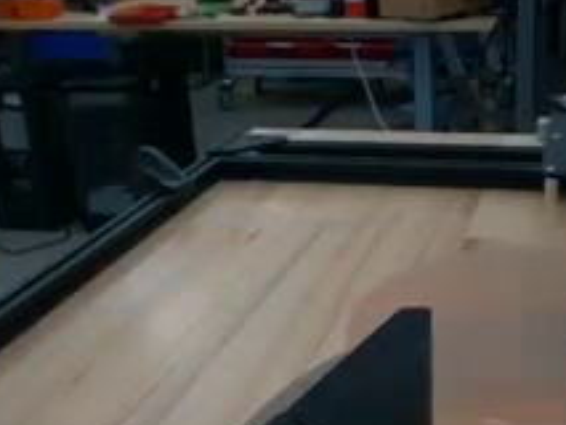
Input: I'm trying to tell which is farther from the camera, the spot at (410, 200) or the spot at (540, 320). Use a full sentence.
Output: Of the spot at (410, 200) and the spot at (540, 320), the more remote from the camera is the spot at (410, 200).
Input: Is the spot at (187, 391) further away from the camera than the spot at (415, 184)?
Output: Nope
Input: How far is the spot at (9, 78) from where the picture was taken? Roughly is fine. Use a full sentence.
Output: Looking through the camera, the spot at (9, 78) is about 3387 mm away.
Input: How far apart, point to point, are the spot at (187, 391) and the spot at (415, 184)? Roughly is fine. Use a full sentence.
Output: The spot at (187, 391) and the spot at (415, 184) are 371 mm apart.
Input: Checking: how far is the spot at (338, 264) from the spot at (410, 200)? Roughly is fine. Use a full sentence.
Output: A straight line from the spot at (338, 264) to the spot at (410, 200) would be 148 mm long.
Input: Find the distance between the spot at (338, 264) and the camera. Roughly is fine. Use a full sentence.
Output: The spot at (338, 264) has a depth from the camera of 625 mm.
